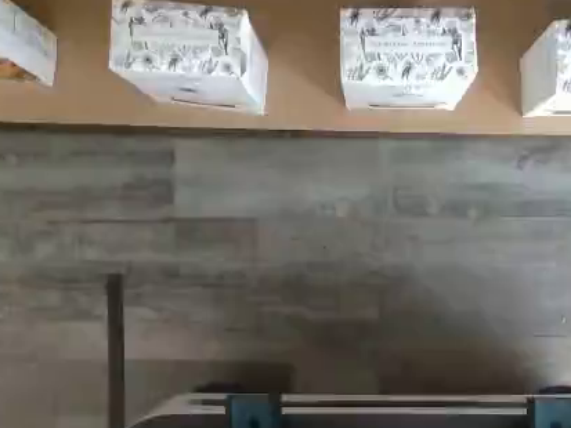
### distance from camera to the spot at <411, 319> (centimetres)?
about 97.4 centimetres

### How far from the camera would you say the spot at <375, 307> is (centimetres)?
about 97.8 centimetres

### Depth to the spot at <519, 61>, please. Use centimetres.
about 88.4 centimetres

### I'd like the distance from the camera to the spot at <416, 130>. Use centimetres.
about 90.1 centimetres

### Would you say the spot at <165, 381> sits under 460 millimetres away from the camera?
no

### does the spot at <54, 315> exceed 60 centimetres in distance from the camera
yes

